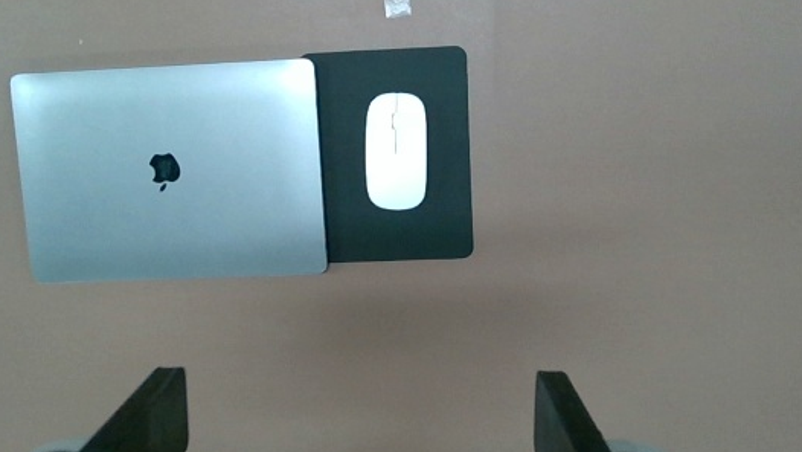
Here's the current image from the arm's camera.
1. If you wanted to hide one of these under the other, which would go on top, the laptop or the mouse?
the laptop
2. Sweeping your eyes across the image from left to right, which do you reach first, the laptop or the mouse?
the laptop
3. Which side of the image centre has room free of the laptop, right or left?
right
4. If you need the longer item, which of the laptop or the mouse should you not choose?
the mouse
